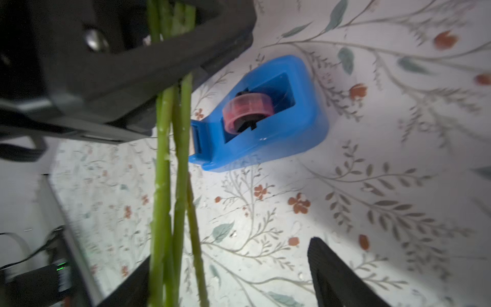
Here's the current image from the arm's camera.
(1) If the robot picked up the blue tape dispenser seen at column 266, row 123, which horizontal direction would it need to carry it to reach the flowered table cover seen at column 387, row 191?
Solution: Right.
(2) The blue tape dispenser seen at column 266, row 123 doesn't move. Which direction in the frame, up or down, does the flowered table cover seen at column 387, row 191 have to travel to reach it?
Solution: Up.
